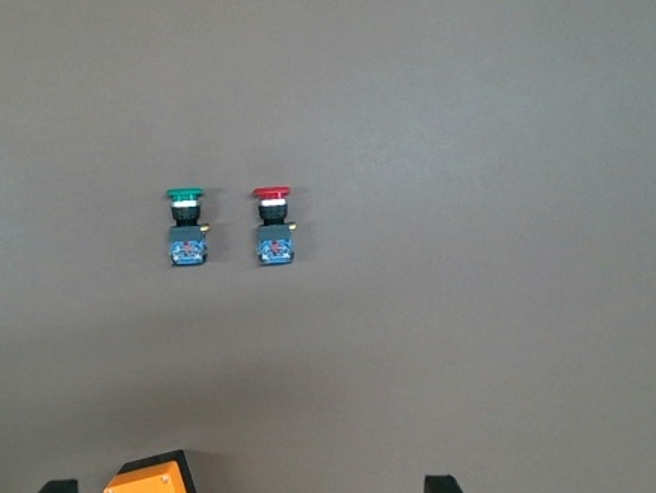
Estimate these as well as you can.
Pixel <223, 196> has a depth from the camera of 61 centimetres.
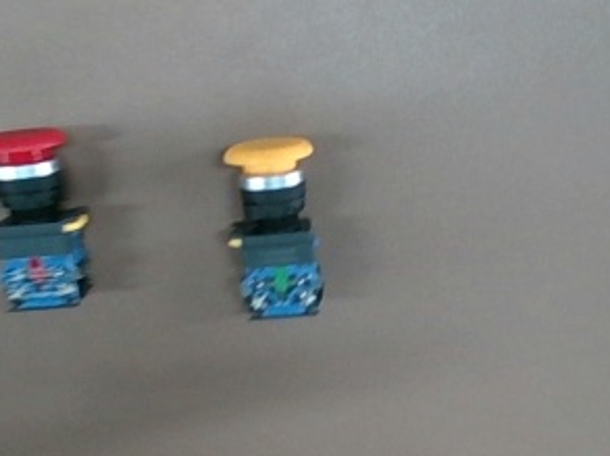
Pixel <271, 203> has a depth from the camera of 36 centimetres.
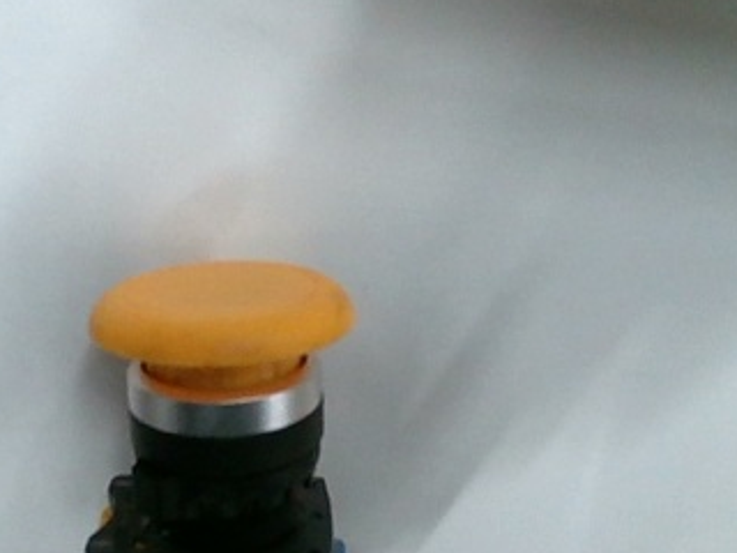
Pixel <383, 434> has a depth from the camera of 17 centimetres.
